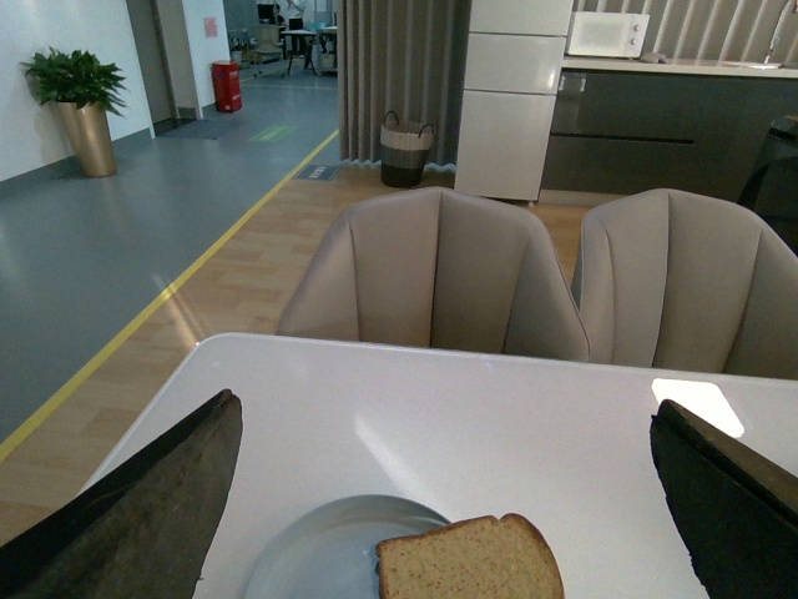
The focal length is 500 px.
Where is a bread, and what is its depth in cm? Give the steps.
Position in the image: (468, 562)
Edges: (378, 556), (554, 556)
Size in the image = 554 - 378 = 176 px
Physical size ~ 14.4 cm
Distance from the camera = focal length * physical size / size in the image = 500 * 14.4 / 176 = 40.9 cm
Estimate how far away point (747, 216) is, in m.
0.831
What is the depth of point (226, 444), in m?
0.091
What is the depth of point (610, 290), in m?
0.820
